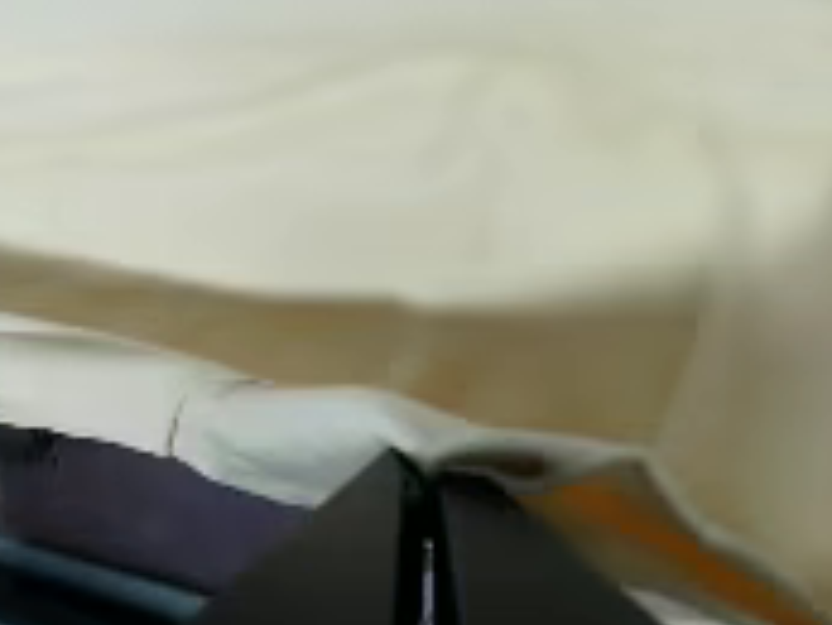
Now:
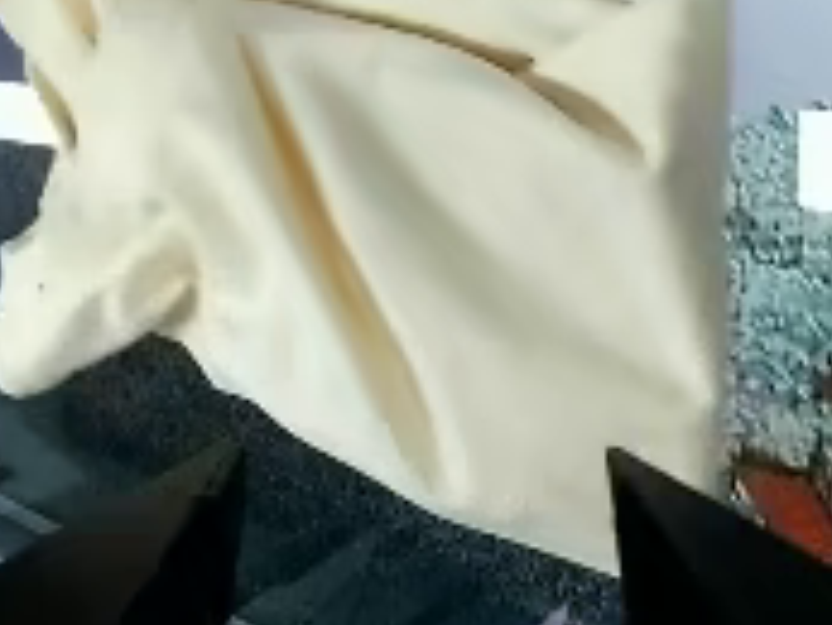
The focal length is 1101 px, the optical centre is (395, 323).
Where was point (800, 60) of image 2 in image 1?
out of view
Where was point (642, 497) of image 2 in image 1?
on the gripper
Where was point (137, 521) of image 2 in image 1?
on the gripper
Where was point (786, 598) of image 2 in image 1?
on the gripper
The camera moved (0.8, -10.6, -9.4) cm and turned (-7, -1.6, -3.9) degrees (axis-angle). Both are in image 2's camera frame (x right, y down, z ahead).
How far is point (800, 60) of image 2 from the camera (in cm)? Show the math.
Match in image 1: out of view, so can't triangulate
Estimated depth ≈ 27.5 cm
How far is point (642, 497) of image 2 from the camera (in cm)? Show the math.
Match in image 1: it moves with the camera, so can't triangulate
Estimated depth ≈ 17.7 cm
